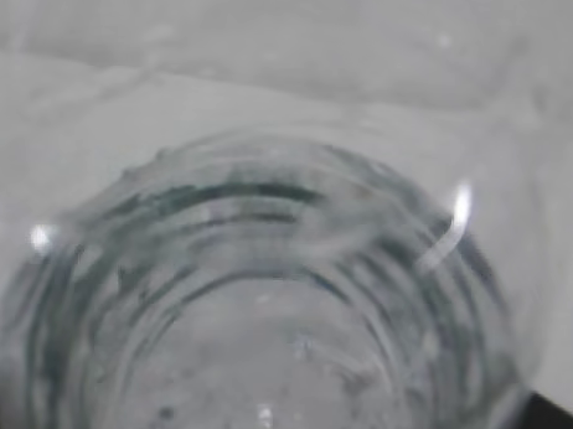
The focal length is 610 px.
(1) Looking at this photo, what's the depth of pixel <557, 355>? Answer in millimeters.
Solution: Roughly 254 millimeters
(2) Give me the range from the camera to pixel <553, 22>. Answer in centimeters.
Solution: Roughly 36.8 centimeters
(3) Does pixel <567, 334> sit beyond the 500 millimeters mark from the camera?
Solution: No
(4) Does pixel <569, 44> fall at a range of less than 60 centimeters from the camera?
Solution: Yes
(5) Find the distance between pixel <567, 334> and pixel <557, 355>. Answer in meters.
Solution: Roughly 0.014 meters
